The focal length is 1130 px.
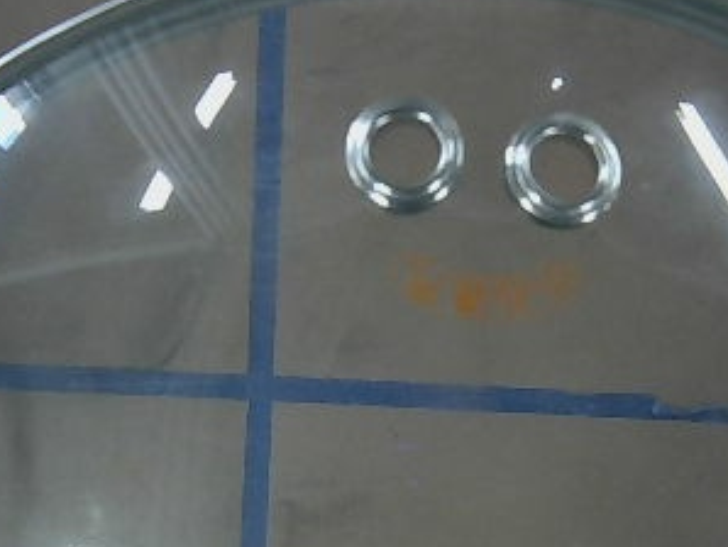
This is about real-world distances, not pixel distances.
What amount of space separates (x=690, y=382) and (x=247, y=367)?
0.17 m

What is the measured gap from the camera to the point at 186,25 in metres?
0.19

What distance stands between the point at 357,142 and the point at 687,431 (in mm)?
266

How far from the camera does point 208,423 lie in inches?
15.85

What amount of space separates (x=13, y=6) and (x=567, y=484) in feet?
0.91

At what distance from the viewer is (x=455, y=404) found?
17.18 inches

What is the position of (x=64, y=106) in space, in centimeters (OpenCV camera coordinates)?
(-5.0, -2.8, 19.3)

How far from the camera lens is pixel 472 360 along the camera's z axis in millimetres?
431

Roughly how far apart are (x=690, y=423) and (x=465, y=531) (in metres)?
0.10

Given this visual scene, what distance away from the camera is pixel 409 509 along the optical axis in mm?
439

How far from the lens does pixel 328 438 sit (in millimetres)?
435

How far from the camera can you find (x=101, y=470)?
360 mm

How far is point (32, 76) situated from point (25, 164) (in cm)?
1.5

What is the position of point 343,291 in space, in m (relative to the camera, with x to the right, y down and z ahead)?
(-0.008, 0.007, 0.431)

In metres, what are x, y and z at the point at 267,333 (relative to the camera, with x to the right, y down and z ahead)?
(-0.036, 0.023, 0.422)

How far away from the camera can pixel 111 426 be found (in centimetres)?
37.1

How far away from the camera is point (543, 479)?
444mm
